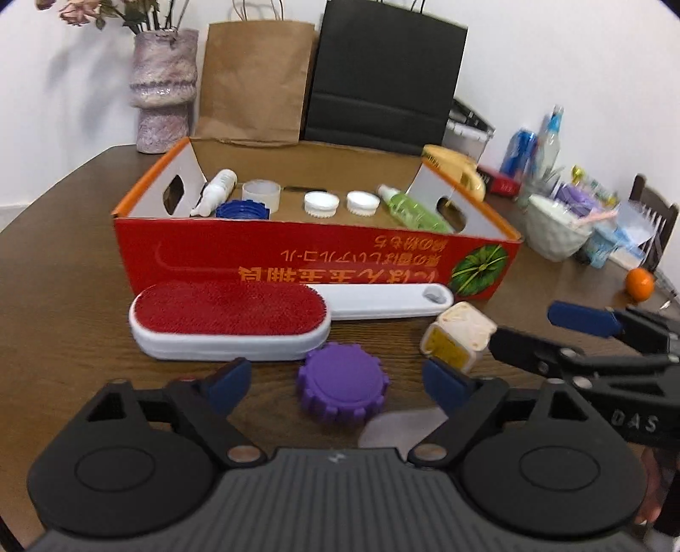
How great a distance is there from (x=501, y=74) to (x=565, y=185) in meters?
0.295

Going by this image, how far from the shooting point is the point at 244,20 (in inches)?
16.34

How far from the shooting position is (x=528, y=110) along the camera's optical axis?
0.597 metres

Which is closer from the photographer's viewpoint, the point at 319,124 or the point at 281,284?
the point at 281,284

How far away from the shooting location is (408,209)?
1.205 ft

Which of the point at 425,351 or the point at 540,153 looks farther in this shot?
the point at 540,153

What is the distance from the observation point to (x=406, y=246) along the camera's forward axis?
0.746 ft

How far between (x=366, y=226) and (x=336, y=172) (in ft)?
0.766

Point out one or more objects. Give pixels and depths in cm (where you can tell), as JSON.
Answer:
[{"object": "white plastic case", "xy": [395, 429], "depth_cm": 17.2}, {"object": "orange", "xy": [639, 283]}, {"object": "green bottle", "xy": [408, 208], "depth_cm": 36.9}, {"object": "purple cap", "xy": [342, 389], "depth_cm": 17.0}, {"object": "red cardboard box", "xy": [297, 259], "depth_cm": 21.7}, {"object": "cream plug adapter", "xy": [457, 336], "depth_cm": 19.8}]

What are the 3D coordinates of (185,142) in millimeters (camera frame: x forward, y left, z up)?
(322, 183, 169)

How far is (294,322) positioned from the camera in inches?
7.49

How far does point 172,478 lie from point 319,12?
692mm

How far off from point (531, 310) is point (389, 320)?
176mm

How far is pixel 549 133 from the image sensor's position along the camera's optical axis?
599 millimetres

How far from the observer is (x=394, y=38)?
1.369 feet

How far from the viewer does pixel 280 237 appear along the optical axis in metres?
0.203

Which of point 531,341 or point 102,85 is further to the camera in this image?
point 102,85

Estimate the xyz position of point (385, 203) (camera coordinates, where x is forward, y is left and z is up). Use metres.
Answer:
(0.430, -0.066, 0.111)
